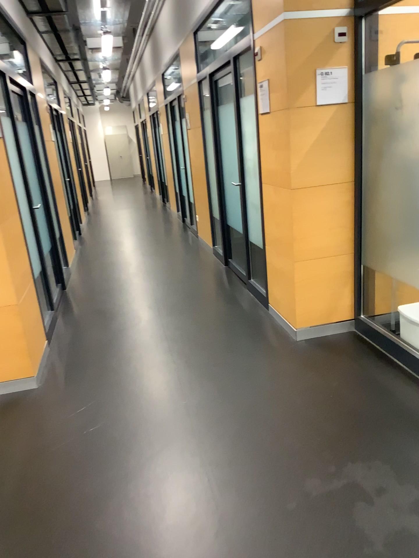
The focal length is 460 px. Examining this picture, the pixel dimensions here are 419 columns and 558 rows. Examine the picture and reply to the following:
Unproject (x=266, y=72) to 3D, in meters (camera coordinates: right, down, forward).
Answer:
(0.35, -1.23, 2.82)

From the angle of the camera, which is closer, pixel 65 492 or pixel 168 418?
pixel 65 492

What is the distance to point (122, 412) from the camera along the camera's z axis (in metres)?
2.64

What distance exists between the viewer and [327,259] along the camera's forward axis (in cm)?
322

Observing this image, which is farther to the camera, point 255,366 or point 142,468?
point 255,366

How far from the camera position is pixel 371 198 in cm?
310

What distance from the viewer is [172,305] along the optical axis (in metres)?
4.21

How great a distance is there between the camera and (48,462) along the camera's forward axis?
227 centimetres

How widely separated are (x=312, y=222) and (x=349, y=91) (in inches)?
33.4

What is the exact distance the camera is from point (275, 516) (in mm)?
1824

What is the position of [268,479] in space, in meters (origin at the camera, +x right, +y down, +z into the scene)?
(0.26, 0.90, 2.02)

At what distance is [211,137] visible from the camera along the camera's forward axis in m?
4.95

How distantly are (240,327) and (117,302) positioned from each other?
1338 mm

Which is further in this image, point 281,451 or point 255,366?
point 255,366

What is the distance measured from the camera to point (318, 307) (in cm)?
331

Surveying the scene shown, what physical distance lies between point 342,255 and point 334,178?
545 mm

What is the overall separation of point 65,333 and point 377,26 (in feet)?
10.4

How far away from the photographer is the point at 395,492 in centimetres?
189

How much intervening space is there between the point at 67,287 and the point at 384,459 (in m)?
3.77

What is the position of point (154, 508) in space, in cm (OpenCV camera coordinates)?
(-22, 98, 192)

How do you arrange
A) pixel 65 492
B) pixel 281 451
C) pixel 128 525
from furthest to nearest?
1. pixel 281 451
2. pixel 65 492
3. pixel 128 525

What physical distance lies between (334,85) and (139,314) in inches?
93.9

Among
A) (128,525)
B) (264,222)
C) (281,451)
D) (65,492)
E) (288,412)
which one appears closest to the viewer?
(128,525)
